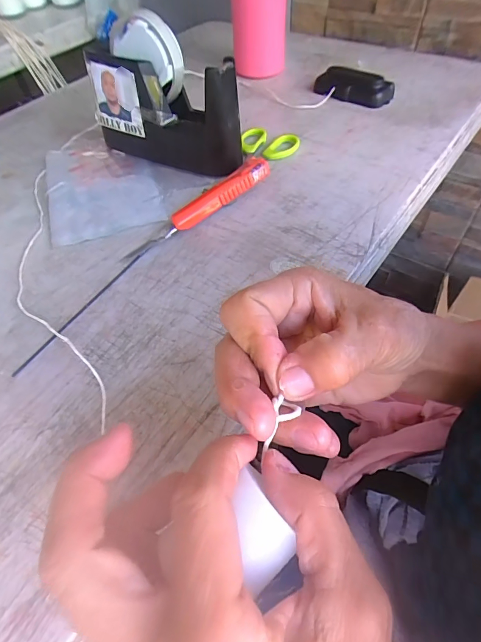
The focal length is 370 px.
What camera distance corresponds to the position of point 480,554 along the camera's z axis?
0.601 feet

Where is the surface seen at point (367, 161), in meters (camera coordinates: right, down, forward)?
(0.144, -0.180, 0.423)

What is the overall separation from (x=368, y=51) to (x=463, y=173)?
30.7 centimetres

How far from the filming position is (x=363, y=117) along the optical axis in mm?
481

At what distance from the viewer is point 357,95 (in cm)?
49.0

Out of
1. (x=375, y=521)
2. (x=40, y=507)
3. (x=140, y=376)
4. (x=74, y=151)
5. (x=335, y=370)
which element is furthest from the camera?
(x=74, y=151)

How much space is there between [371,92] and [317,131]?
10.0 centimetres

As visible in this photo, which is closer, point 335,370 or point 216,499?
point 216,499

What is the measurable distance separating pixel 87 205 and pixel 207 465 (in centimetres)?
35.2

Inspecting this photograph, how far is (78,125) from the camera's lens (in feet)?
1.735

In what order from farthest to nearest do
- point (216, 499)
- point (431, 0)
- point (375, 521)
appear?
1. point (431, 0)
2. point (375, 521)
3. point (216, 499)

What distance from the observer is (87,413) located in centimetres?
25.4

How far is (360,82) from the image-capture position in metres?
0.503

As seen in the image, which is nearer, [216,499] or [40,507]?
[216,499]

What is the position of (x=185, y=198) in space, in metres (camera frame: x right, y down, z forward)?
(-0.058, -0.128, 0.393)

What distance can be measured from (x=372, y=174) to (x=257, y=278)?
19.7 cm

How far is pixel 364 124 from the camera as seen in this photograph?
471 mm

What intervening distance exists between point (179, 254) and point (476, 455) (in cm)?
26.9

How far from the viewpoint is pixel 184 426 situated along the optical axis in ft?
0.812

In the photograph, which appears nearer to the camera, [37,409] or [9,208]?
[37,409]

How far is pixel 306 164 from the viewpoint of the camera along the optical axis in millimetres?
426

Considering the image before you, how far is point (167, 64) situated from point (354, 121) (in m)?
0.242

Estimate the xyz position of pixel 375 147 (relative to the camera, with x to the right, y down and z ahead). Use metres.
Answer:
(0.158, -0.202, 0.436)
